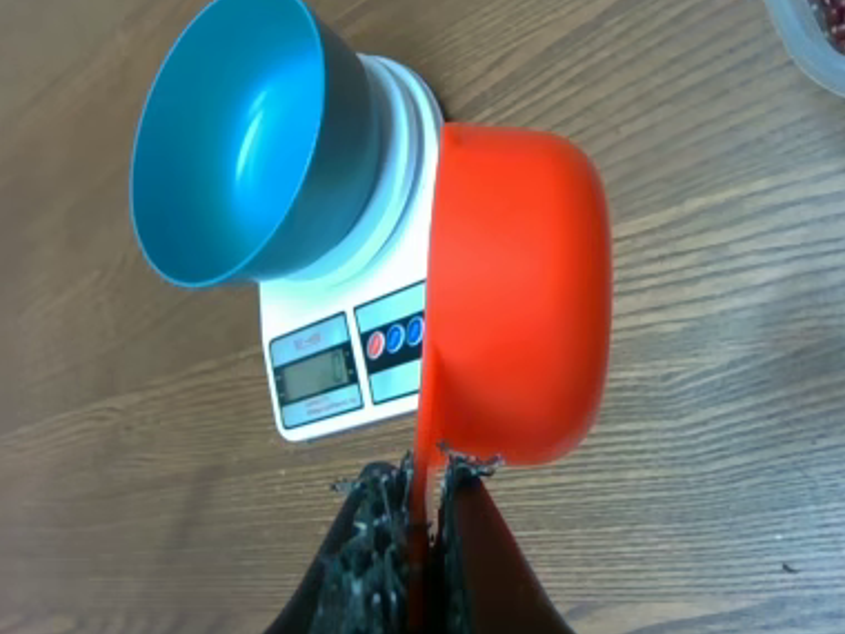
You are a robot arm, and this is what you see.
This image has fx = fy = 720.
Q: How far does the white scale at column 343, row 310 sit to either side of the jaws? Use a full sentence.
A: Compared with the fingertips, the white scale sits off to the side by 5.6 cm to the left.
Q: Fingertips to the light blue bowl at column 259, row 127, what's the distance? Use a full sentence.
A: From the fingertips, the distance to the light blue bowl comes to 39.2 cm.
Q: At what distance from the camera does the white scale appear? Use a full sentence.
A: From where the picture was taken, the white scale is about 40.9 cm away.
